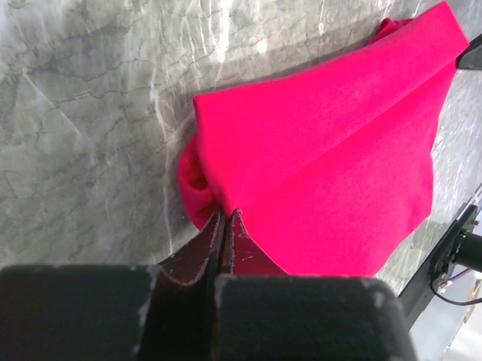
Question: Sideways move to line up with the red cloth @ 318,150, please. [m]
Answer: Around 0.051 m right.

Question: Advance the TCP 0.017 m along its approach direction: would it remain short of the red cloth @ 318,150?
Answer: yep

